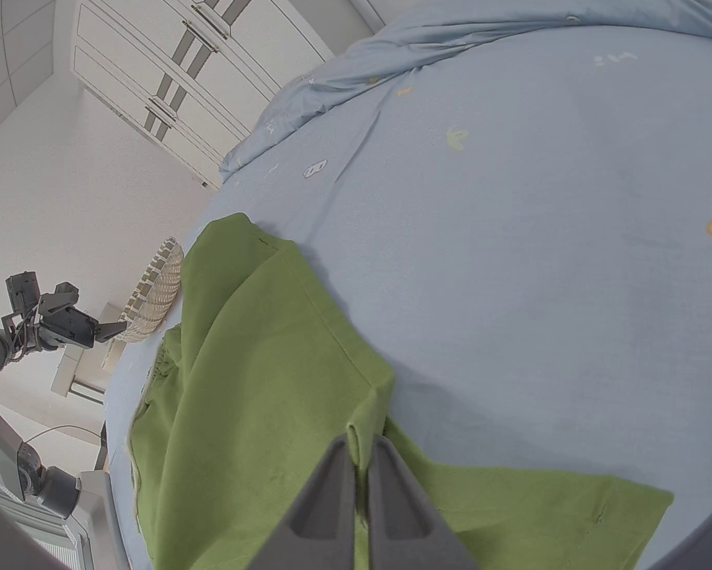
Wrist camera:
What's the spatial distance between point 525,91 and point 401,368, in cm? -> 27.7 centimetres.
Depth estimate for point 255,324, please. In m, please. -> 0.184 metres.
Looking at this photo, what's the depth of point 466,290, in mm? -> 139 millimetres.
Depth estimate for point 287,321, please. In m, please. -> 0.180 metres.
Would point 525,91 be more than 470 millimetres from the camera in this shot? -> No.
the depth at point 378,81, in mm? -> 487 millimetres.
